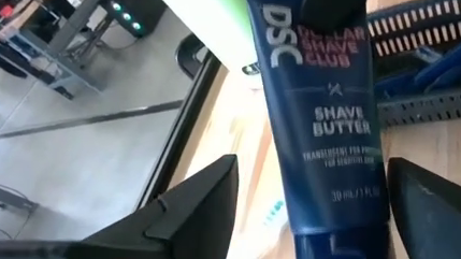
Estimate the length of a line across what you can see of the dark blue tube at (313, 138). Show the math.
Real size ≈ 3.2 cm
Endpoints: (277, 145), (378, 127)
Apparent size = √((378 − 277)² + (145 − 127)²) = 103 px
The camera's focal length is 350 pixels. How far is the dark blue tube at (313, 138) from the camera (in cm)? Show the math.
Distance = focal length × real size ÷ apparent size = 350 × 3.2 ÷ 103 = 10.9 cm
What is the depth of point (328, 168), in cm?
10.0
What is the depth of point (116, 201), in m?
2.032
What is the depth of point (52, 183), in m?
2.624
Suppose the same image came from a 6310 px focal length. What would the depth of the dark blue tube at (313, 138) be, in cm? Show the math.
Distance = focal length × real size ÷ apparent size = 6310 × 3.2 ÷ 103 = 196.0 cm
